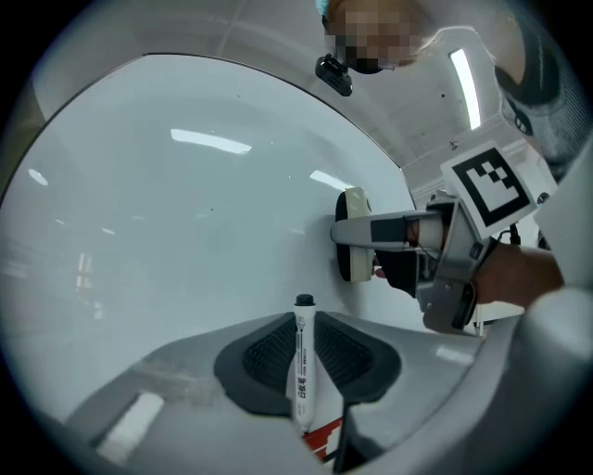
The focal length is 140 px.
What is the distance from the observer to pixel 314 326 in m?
0.095

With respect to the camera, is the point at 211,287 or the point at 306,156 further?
the point at 306,156

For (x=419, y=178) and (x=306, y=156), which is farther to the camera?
(x=419, y=178)

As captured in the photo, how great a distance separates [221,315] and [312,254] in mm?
113

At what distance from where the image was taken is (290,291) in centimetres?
13.8

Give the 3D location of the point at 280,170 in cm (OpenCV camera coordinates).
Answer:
(-2.3, -9.1, 17.1)

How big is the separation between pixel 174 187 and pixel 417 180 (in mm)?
2587

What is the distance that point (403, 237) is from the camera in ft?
0.355

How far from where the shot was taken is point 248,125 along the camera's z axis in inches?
6.46

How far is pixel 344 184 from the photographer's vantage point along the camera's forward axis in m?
0.237

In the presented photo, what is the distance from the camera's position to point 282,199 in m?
0.161

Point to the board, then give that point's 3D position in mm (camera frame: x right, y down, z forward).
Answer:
(184, 214), at (-101, -22, 104)

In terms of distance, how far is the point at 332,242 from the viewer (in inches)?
7.27

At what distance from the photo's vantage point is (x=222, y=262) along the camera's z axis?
4.47 inches

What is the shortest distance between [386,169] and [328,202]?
39.1 cm

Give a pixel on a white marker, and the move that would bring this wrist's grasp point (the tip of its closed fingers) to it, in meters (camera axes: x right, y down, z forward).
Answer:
(303, 366), offset (-0.004, 0.049, -0.021)

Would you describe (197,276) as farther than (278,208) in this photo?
No

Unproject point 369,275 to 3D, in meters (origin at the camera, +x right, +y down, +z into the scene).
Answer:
(0.078, 0.039, 0.142)

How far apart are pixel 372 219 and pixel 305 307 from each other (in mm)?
97
